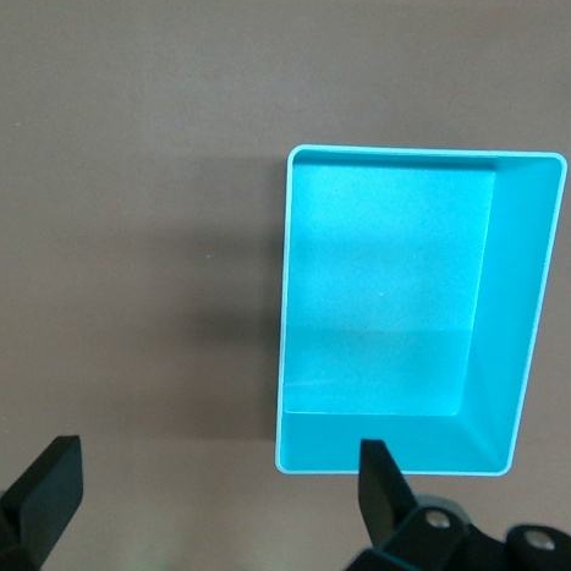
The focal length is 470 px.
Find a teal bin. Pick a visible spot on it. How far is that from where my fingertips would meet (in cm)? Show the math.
Where the fingertips would meet: pixel (224, 451), depth ≈ 16.4 cm
Teal bin: pixel (509, 351), depth ≈ 47.4 cm
Forward = object depth - fingertip depth = 47.4 - 16.4 = 31.0 cm
Right of the fingertips ≈ 26.6 cm
Down from the fingertips ≈ 1.3 cm
Distance = √(forward² + right² + down²) = √(31.0² + 26.6² + 1.3²) = 40.9 cm
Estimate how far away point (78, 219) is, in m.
0.509
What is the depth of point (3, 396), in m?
0.560
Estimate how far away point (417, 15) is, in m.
0.461
